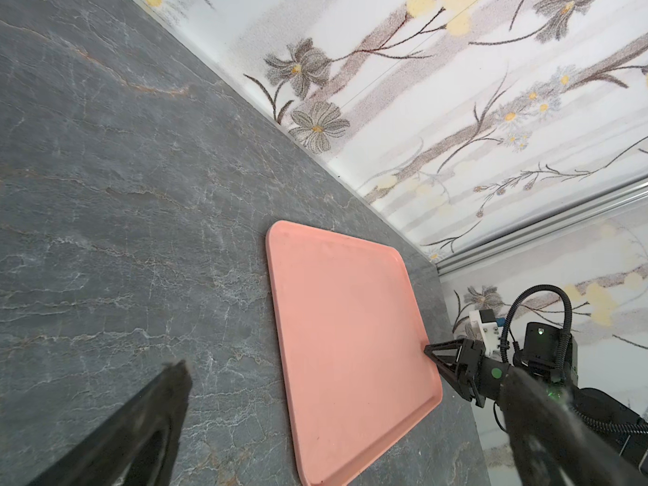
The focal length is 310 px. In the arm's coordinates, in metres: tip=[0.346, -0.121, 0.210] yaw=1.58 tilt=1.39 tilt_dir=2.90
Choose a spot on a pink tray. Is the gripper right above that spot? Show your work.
Pink tray: pixel (360, 375)
Spot straight below the gripper: (60, 465)
Error right in the image ≈ 0.289 m
Error up in the image ≈ 0.116 m
Image right, in the arm's axes = (cos(yaw), sin(yaw)) = (cos(1.58), sin(1.58)) = (-0.009, 1.000)
Image up, in the arm's axes = (-sin(yaw), cos(yaw)) = (-1.000, -0.009)
Move = error right * image right + error up * image up = 0.289 * (-0.009, 1.000) + 0.116 * (-1.000, -0.009) = (-0.119, 0.288) m
Target = tip + move = (0.346, -0.121) + (-0.119, 0.288) = (0.227, 0.167) m
Length of the move = sqrt((-0.119)^2 + 0.288^2) = 0.312 m
Lined up (within 0.02 m)? 0.312 >= 0.02, so no
